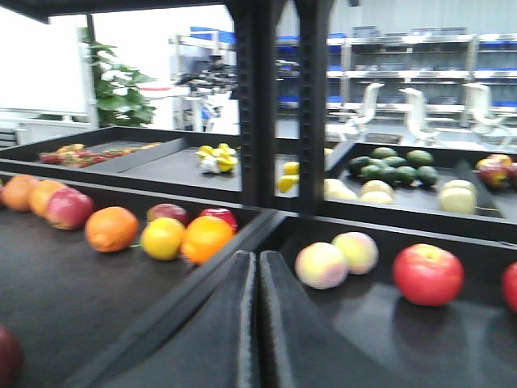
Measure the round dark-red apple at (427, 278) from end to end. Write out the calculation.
Actual size ≈ 9.1 cm
Edges: (424, 304), (432, 246)
Apparent size = √((432 - 424)² + (304 - 246)²) = 59 px
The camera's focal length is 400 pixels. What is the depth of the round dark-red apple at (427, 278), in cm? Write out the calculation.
Distance = focal length · actual size / apparent size = 400 · 9.1 / 59 = 61.7 cm
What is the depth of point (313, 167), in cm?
80.1
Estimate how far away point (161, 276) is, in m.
0.723
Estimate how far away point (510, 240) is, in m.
0.765
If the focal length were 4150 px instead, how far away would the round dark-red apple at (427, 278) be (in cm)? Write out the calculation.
Distance = focal length · actual size / apparent size = 4150 · 9.1 / 59 = 640.1 cm
